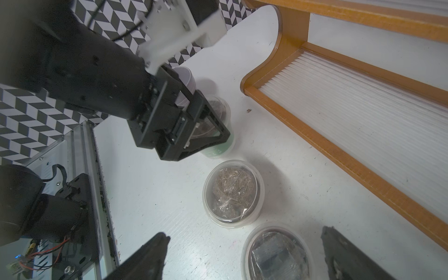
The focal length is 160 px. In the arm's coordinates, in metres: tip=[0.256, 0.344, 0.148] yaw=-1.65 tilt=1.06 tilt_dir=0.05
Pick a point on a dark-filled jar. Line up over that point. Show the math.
Dark-filled jar: pixel (276, 254)
Going straight down, the gripper lands at: (254, 245)
Offset right in the picture ≈ 0.021 m
Offset up in the picture ≈ -0.007 m
Picture right, in the arm's axes = (cos(yaw), sin(yaw)) = (cos(-1.65), sin(-1.65)) = (-0.079, -0.997)
Picture up, in the arm's axes = (-sin(yaw), cos(yaw)) = (0.997, -0.079)
Move = offset right * picture right + offset up * picture up = 0.021 * (-0.079, -0.997) + (-0.007) * (0.997, -0.079) = (-0.009, -0.020) m
New position = tip + move = (0.256, 0.344) + (-0.009, -0.020) = (0.247, 0.324) m
Distance to move = sqrt((-0.009)^2 + (-0.020)^2) = 0.022 m
Already lined up (within 0.02 m)? 0.022 >= 0.02, so no
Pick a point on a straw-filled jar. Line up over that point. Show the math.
Straw-filled jar: pixel (233, 193)
Going straight down, the gripper lands at: (254, 245)
Offset right in the picture ≈ -0.023 m
Offset up in the picture ≈ 0.051 m
Picture right, in the arm's axes = (cos(yaw), sin(yaw)) = (cos(-1.65), sin(-1.65)) = (-0.079, -0.997)
Picture up, in the arm's axes = (-sin(yaw), cos(yaw)) = (0.997, -0.079)
Move = offset right * picture right + offset up * picture up = -0.023 * (-0.079, -0.997) + 0.051 * (0.997, -0.079) = (0.053, 0.019) m
New position = tip + move = (0.256, 0.344) + (0.053, 0.019) = (0.309, 0.363) m
Distance to move = sqrt(0.053^2 + 0.019^2) = 0.056 m
Already lined up (within 0.02 m)? 0.056 >= 0.02, so no
